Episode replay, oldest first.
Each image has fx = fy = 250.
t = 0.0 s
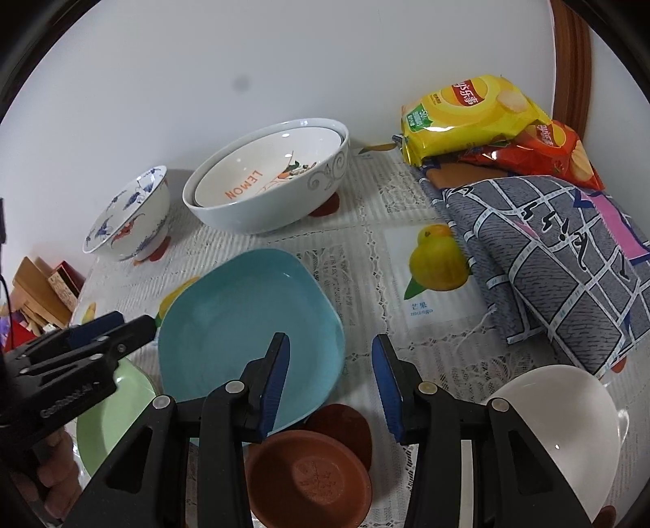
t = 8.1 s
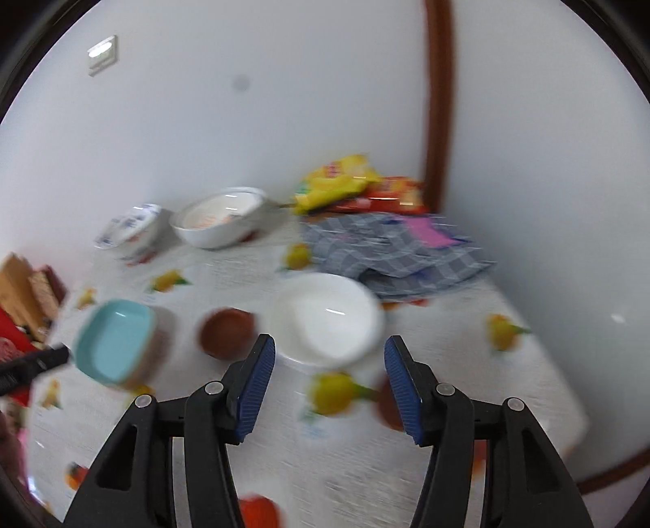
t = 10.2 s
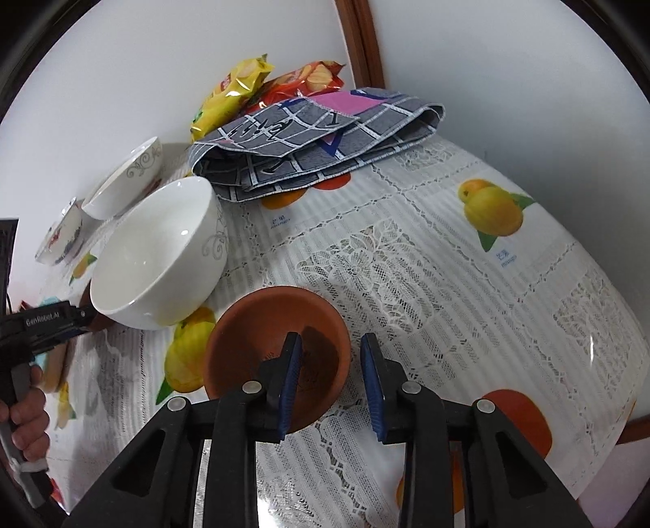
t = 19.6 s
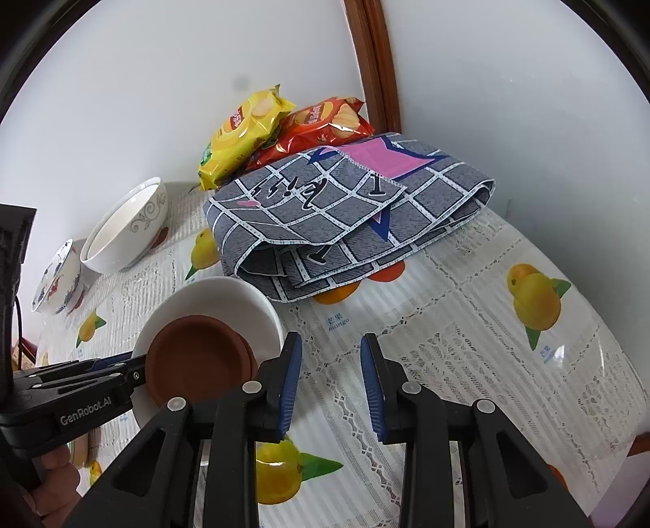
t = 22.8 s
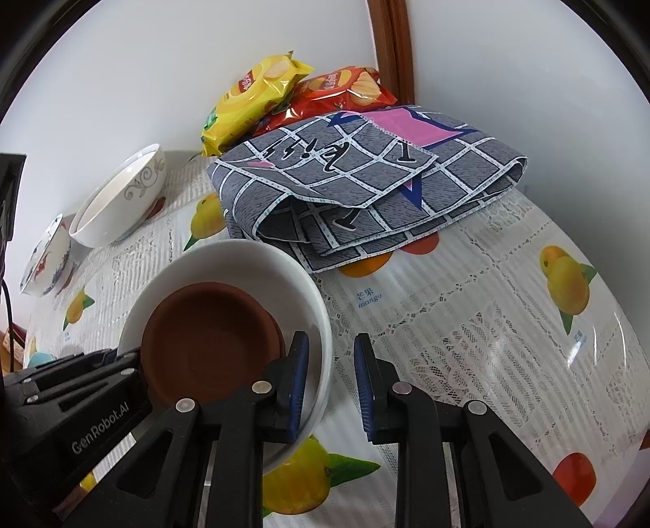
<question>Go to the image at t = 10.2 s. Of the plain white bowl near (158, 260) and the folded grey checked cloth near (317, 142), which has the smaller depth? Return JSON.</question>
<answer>{"answer": "plain white bowl"}</answer>
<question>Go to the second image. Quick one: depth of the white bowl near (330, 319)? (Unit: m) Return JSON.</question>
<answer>{"answer_m": 0.301}</answer>
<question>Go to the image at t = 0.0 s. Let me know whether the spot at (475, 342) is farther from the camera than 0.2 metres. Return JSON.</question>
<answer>{"answer": false}</answer>
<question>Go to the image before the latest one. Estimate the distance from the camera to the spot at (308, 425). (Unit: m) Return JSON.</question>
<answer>{"answer_m": 0.145}</answer>
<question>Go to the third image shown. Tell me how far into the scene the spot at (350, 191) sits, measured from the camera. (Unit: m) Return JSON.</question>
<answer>{"answer_m": 0.200}</answer>
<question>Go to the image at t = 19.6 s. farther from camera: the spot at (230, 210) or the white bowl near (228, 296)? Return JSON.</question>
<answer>{"answer": "spot at (230, 210)"}</answer>
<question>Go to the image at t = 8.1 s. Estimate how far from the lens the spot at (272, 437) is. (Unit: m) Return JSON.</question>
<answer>{"answer_m": 0.208}</answer>
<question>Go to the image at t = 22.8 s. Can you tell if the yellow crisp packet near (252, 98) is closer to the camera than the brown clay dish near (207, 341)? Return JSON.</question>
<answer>{"answer": false}</answer>
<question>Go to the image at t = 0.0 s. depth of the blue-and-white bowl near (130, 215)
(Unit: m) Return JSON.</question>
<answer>{"answer_m": 0.219}</answer>
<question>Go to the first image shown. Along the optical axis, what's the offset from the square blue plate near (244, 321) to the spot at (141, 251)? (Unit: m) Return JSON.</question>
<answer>{"answer_m": 0.093}</answer>
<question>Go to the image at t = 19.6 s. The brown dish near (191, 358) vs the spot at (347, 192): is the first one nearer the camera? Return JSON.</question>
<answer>{"answer": true}</answer>
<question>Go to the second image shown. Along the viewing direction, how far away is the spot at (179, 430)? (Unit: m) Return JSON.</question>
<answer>{"answer_m": 0.060}</answer>
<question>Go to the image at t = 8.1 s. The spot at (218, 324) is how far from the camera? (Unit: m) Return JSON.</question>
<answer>{"answer_m": 0.294}</answer>
